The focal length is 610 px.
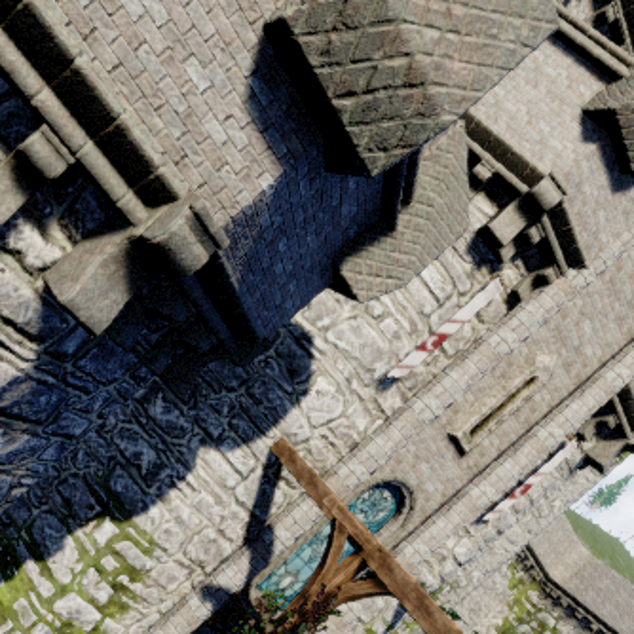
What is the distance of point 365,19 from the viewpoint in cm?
480

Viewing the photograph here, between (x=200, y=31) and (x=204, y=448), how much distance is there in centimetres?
788

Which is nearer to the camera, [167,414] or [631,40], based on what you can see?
[167,414]

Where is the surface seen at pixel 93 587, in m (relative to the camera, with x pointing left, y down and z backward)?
(4.24, 5.15, -10.46)

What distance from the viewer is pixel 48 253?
5117 millimetres

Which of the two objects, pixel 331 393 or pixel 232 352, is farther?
pixel 331 393

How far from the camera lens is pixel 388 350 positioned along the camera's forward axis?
12.0m

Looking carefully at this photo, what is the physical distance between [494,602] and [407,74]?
36100 millimetres

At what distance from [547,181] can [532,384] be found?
13.9ft

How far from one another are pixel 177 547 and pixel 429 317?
21.7 ft

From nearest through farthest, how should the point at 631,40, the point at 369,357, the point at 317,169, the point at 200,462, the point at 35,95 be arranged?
the point at 35,95 < the point at 317,169 < the point at 200,462 < the point at 369,357 < the point at 631,40

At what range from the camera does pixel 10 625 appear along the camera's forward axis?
10.1 meters

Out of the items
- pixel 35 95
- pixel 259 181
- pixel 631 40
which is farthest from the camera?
pixel 631 40

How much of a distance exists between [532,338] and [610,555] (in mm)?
74856

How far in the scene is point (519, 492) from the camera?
47.0 ft

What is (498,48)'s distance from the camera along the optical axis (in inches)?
207

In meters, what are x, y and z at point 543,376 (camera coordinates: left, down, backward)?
(-4.78, 1.42, -13.71)

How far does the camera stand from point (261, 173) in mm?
5374

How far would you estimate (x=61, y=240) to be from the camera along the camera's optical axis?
5.14 m

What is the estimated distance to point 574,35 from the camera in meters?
12.7

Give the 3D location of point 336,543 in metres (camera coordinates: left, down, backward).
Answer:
(-0.27, 3.16, -8.07)

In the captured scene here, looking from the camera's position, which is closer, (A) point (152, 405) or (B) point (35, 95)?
(B) point (35, 95)

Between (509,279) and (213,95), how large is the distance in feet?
29.8
